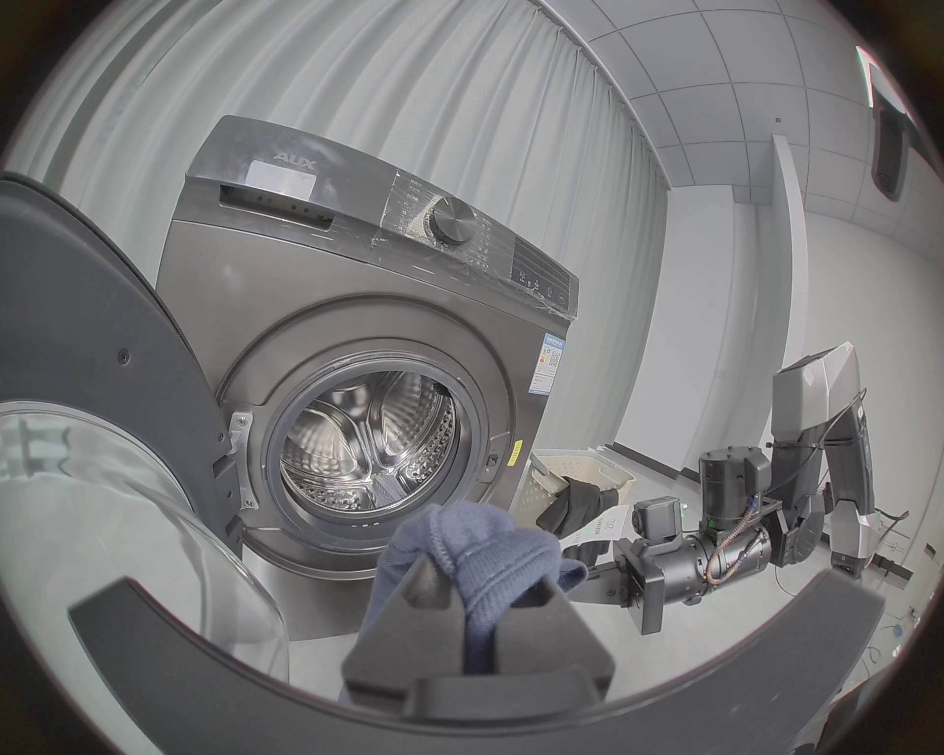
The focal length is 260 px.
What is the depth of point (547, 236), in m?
1.136
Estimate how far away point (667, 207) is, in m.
1.916
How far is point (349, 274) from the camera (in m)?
0.244
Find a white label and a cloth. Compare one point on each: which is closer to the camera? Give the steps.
White label: at (542, 381), depth ~ 47.0 cm
Cloth: at (578, 504), depth ~ 64.1 cm
Comparison: 47.0 < 64.1
Closer to the camera: white label
